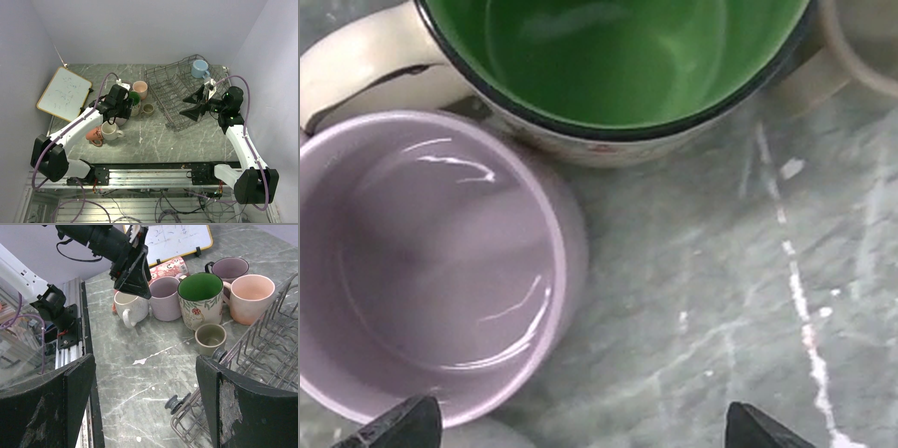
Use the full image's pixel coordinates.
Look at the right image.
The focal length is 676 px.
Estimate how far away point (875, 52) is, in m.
0.250
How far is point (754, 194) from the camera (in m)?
0.269
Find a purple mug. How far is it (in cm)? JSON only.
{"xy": [409, 263], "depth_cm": 27.0}
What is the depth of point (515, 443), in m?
0.245
